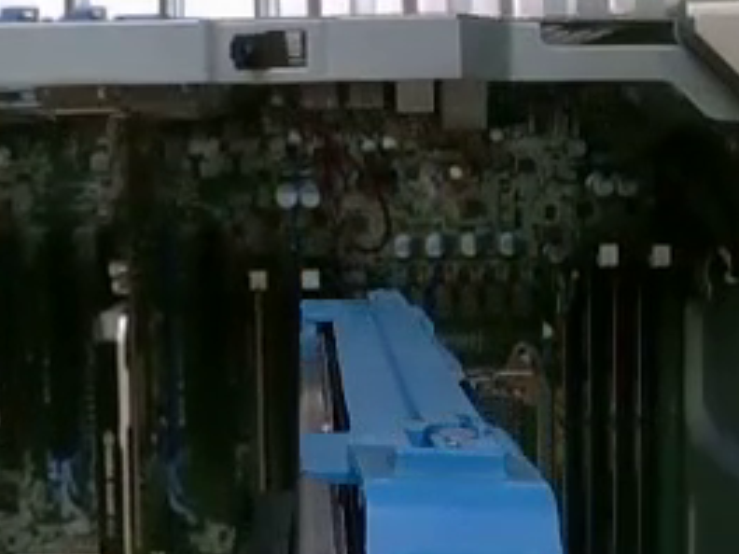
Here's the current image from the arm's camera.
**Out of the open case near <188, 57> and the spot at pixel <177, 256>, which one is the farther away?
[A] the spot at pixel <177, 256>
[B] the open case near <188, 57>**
[A] the spot at pixel <177, 256>

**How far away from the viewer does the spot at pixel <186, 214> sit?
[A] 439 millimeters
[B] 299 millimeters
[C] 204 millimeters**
[A] 439 millimeters

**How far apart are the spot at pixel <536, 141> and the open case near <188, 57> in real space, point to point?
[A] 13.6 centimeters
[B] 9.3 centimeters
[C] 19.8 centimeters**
[C] 19.8 centimeters

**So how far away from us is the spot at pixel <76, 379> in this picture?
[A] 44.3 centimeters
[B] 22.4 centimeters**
[A] 44.3 centimeters

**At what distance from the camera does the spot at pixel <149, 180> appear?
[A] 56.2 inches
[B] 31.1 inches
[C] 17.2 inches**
[C] 17.2 inches

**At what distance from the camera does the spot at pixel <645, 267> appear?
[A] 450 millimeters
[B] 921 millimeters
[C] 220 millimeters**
[A] 450 millimeters

